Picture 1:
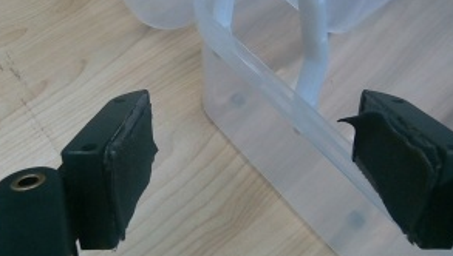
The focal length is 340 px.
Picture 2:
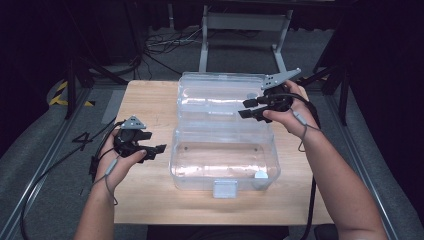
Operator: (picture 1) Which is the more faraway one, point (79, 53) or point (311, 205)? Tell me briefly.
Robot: Looks like point (79, 53).
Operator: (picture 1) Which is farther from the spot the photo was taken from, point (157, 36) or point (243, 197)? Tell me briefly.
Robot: Point (157, 36) lies farther out.
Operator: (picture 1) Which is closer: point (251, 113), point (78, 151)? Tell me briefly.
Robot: Point (78, 151) sits closer.
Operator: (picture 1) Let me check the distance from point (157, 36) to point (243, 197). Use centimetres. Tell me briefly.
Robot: They're about 15.5 centimeters apart.
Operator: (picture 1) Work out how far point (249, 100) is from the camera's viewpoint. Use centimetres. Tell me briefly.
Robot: The depth is 19.4 centimeters.
